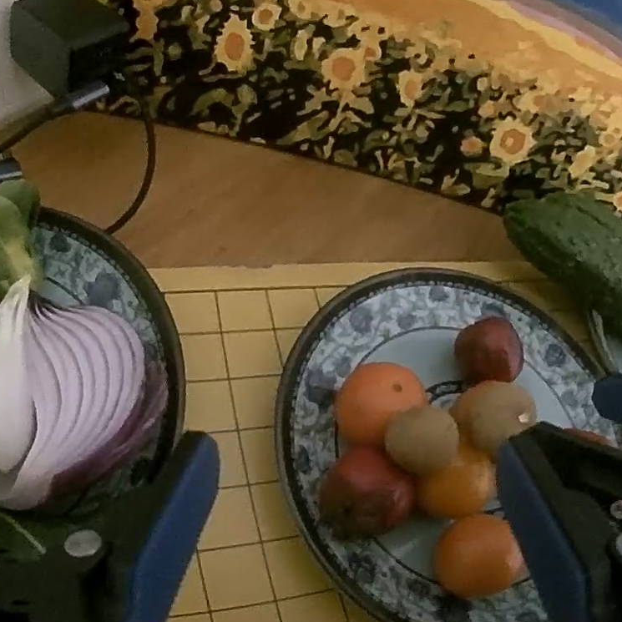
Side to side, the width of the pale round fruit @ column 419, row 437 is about 1.0 inches.
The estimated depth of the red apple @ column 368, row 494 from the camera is 6.1 inches.
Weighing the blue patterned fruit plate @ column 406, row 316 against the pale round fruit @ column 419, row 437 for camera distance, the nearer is the pale round fruit.
